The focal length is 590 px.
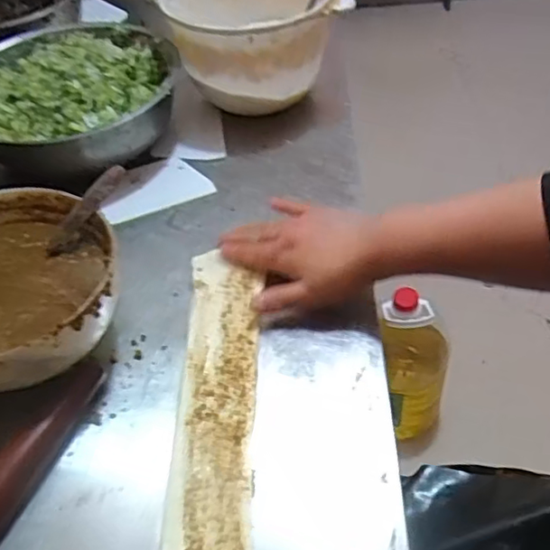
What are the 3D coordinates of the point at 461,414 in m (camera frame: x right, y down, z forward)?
(0.433, 0.328, 1.306)

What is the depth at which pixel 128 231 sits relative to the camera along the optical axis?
1.989ft

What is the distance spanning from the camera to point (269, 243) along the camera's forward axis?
51.8 cm

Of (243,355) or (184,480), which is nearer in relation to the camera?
(184,480)

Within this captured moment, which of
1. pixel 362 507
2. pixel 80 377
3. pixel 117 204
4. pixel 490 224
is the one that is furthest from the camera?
pixel 117 204

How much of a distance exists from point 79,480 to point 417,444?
3.475 ft

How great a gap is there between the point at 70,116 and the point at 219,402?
1.176ft

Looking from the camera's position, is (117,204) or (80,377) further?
(117,204)

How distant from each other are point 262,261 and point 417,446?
3.179ft

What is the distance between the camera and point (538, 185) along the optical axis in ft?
1.32

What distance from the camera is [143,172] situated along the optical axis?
0.67m

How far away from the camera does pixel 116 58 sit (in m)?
0.71

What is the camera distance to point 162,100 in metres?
0.64

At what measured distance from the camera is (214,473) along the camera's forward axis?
402 millimetres

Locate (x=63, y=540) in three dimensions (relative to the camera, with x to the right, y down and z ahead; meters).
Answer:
(-0.141, 0.179, 0.385)

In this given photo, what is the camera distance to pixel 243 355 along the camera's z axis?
473 mm

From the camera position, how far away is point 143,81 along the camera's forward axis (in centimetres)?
71.2

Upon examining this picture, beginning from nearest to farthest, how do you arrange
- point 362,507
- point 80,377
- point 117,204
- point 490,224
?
1. point 362,507
2. point 490,224
3. point 80,377
4. point 117,204

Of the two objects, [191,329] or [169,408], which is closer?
[169,408]

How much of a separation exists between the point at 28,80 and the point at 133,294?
0.30 metres

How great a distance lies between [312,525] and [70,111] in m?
0.48

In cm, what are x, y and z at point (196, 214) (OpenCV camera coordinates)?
(-7.7, -5.7, 60.7)

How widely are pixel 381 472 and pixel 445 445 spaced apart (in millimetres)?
1015
